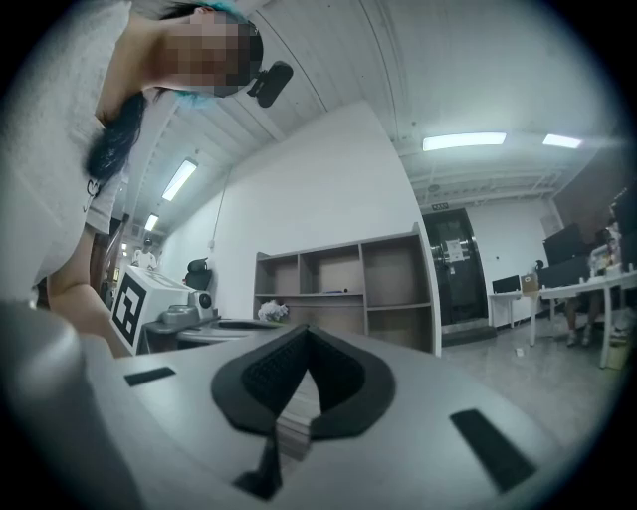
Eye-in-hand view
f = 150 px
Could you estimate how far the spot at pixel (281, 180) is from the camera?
Somewhere near 125.2 cm.
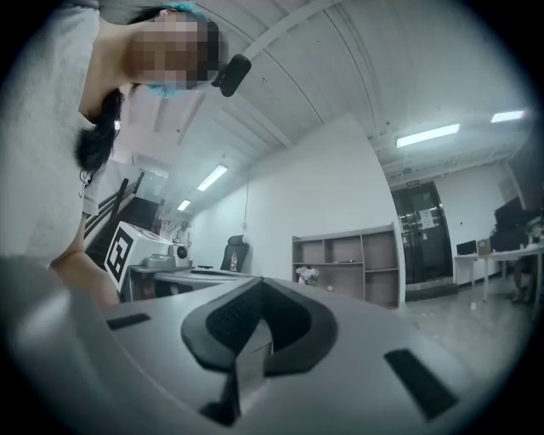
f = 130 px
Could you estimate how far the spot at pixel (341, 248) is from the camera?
Somewhere near 105.9 cm.
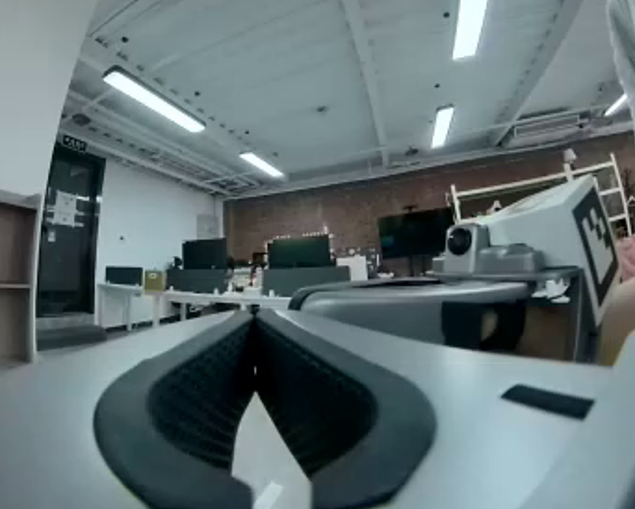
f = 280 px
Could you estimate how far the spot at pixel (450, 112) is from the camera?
Somewhere near 289.8 cm.
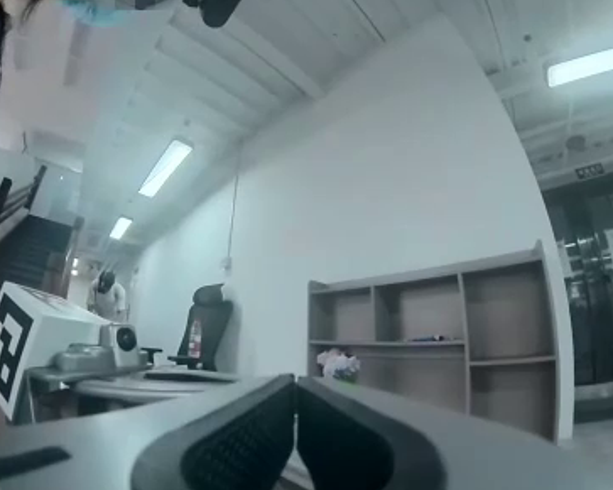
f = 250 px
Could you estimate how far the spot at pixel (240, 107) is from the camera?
Somewhere near 208.3 cm.
